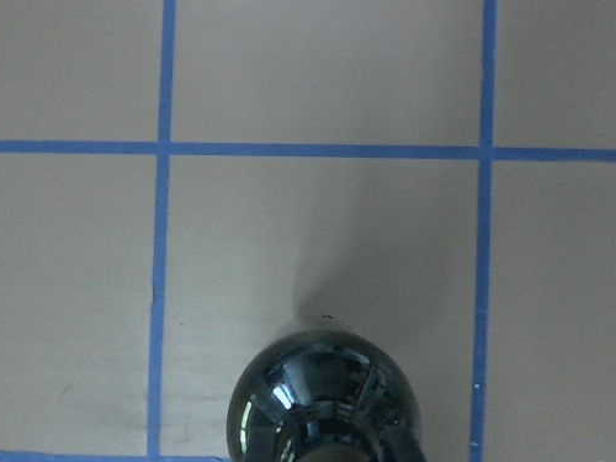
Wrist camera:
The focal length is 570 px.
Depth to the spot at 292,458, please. 147 mm
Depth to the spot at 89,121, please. 433 mm
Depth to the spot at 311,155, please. 430 mm
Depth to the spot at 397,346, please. 423 mm
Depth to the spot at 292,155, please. 431 mm
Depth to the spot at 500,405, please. 421 mm
